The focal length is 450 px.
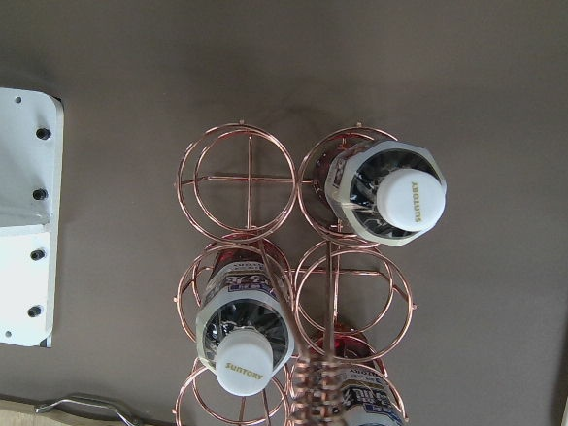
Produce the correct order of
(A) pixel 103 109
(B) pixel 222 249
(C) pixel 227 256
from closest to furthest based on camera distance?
1. (C) pixel 227 256
2. (B) pixel 222 249
3. (A) pixel 103 109

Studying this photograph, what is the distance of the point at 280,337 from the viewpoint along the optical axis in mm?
266

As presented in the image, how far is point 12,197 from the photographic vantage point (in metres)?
0.44

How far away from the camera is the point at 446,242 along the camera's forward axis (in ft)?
1.42

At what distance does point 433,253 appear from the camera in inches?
17.17

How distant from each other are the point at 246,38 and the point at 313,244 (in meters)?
0.20

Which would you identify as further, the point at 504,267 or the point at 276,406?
the point at 276,406

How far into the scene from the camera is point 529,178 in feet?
1.39

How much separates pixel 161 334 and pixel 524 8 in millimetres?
463

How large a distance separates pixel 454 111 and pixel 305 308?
9.26 inches

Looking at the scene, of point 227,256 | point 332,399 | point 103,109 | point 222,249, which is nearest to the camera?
point 332,399

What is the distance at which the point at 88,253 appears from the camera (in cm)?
45.8

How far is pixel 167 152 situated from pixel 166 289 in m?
0.14

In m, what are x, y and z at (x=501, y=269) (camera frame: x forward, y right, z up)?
(0.433, 0.208, -0.054)

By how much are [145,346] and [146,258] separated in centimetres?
9.4

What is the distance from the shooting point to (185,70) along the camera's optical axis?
1.415ft

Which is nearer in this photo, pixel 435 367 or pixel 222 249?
pixel 222 249

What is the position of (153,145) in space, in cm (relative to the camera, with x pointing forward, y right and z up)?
(44.2, -12.7, 6.6)

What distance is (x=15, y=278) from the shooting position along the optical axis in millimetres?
447

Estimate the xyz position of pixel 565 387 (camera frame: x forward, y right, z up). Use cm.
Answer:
(44.2, 27.7, -17.2)

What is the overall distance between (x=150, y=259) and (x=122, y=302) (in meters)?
0.06

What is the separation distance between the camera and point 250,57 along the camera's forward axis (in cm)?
42.6
